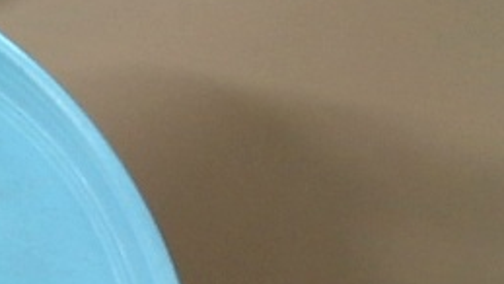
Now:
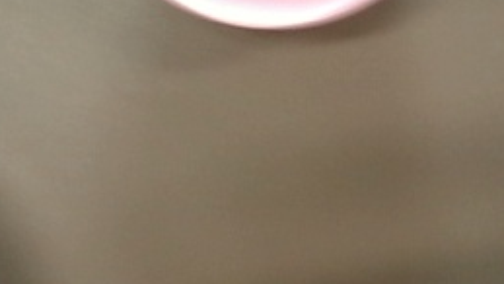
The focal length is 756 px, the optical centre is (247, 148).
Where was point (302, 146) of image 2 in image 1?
out of view
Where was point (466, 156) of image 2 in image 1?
out of view
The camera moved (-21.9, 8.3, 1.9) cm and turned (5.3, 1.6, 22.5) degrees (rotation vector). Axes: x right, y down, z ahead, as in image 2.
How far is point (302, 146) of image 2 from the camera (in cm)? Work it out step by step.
Match in image 1: out of view, so can't triangulate
Depth by eye ≈ 33.6 cm
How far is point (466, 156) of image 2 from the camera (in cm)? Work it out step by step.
Match in image 1: out of view, so can't triangulate
Depth by eye ≈ 33.1 cm
